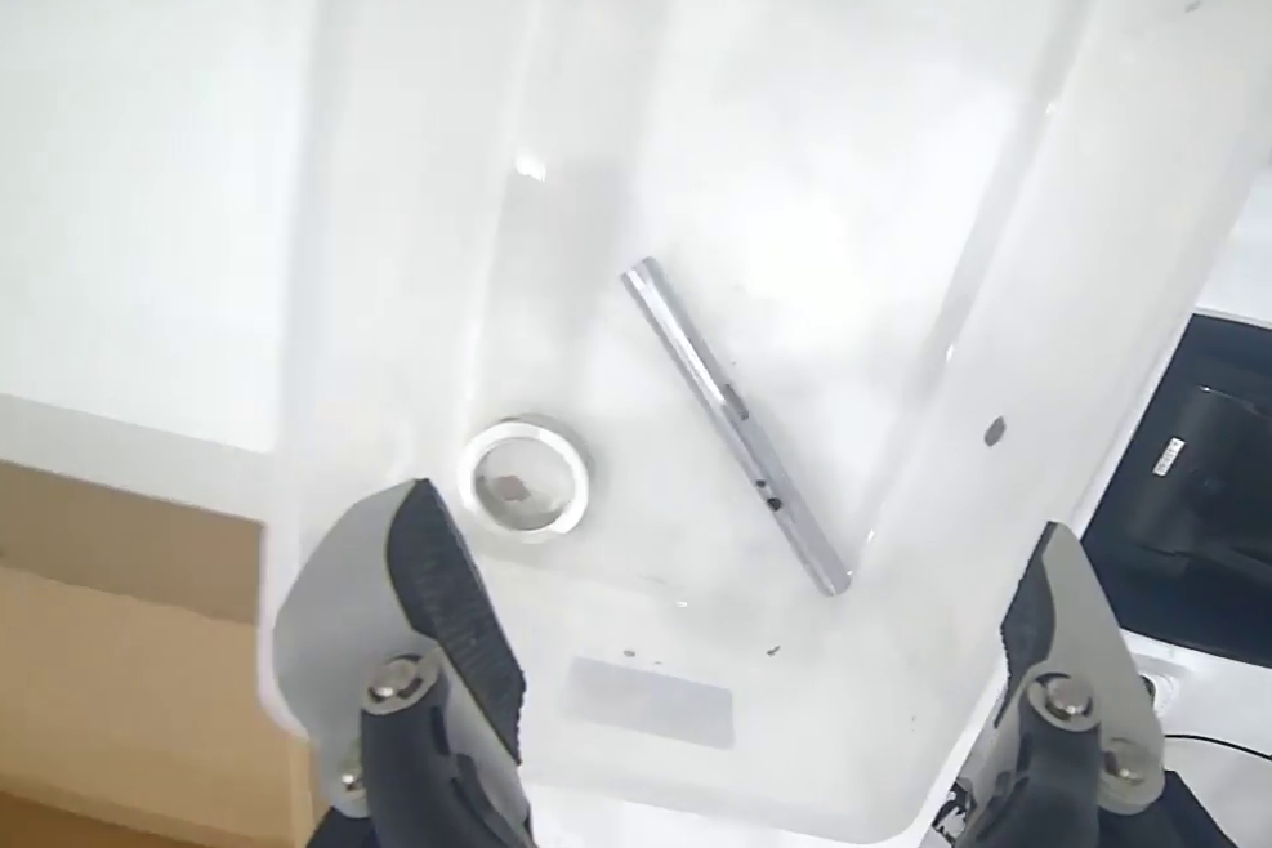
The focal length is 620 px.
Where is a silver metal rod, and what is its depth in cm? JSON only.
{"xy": [645, 282], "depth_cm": 21.6}
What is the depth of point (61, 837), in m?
0.287
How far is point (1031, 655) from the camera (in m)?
0.101
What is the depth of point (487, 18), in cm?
18.5
